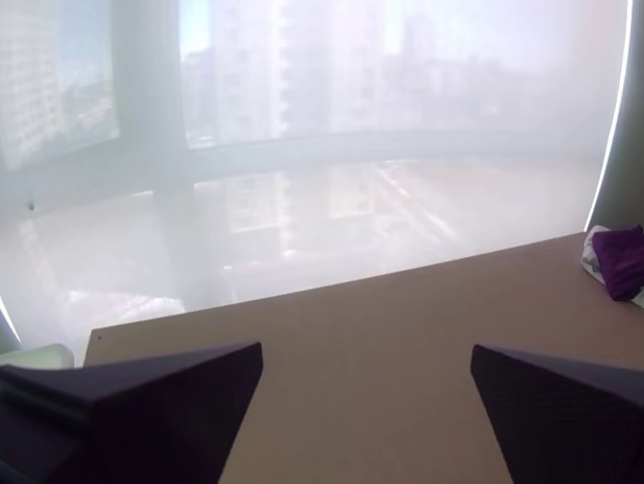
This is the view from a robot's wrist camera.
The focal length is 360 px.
How far from the camera would you say the surface at (x=455, y=272) is? Tell me briefly. -> 66.3 cm or so.
How far away does the surface at (x=514, y=138) sit from the point where this was shot? Tell me briefly. -> 83.8 cm or so.
Estimate the camera's range to the surface at (x=377, y=329). Tell me briefly. -> The camera is 54.0 cm from the surface at (x=377, y=329).
Order the surface at (x=103, y=293) and the surface at (x=349, y=384) by distance to the camera: which is closest? Tell me briefly. -> The nearer one is the surface at (x=349, y=384).
Give me the range from the camera to the surface at (x=458, y=181). Tell me briefly. -> Roughly 87.5 cm from the viewpoint.
distance camera the surface at (x=256, y=215)
Tell me briefly. -> Close to 78.3 cm.
